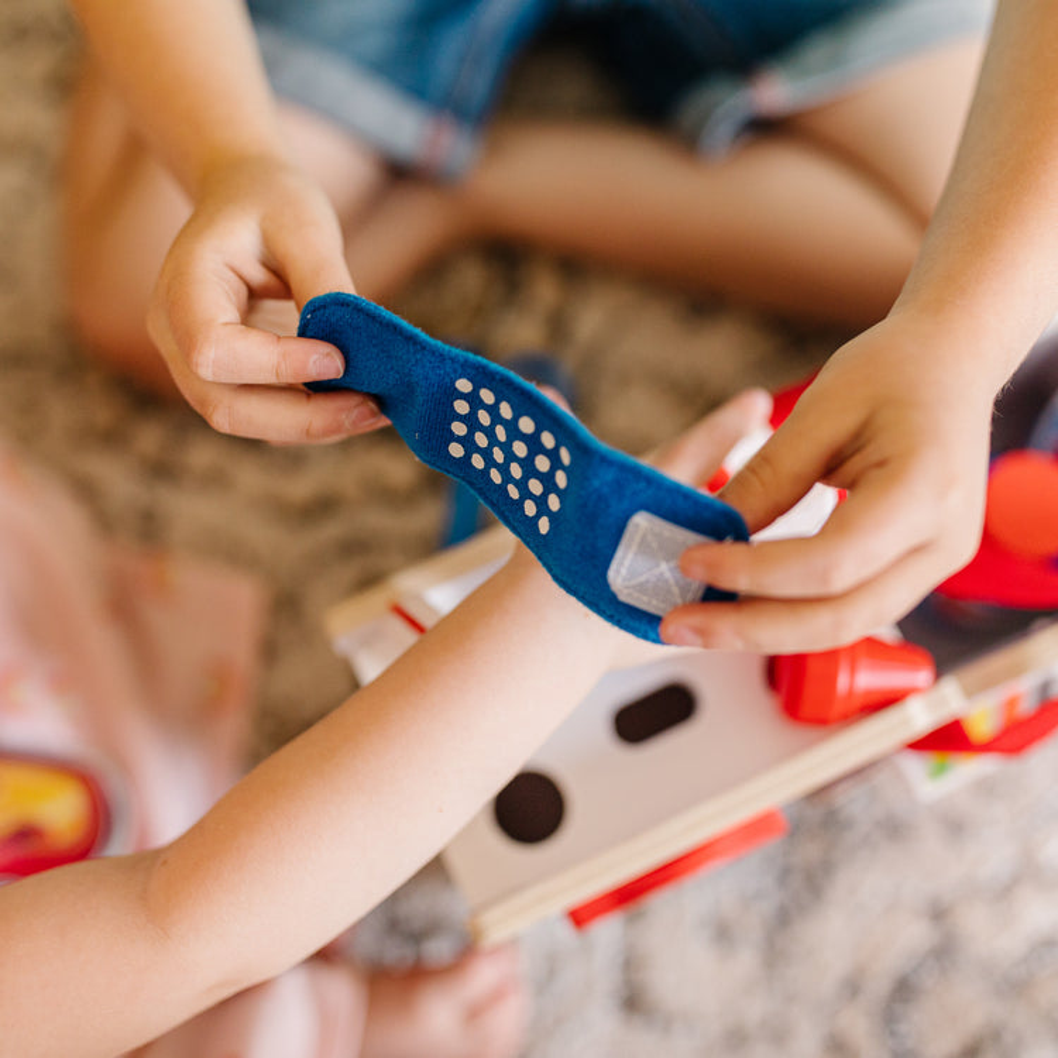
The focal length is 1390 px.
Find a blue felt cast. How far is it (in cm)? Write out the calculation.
Location: (531, 463)
Edges: (311, 302), (725, 594)
Span in the image = sqrt((725 - 311)^2 + (594 - 302)^2) = 507 px
Real span ≈ 16.0 cm
Depth = focal length * real span / span in the image = 1390 * 16.0 / 507 = 43.9 cm
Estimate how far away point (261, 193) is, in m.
0.52
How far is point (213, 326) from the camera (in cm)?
47.3
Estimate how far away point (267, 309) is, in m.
0.52
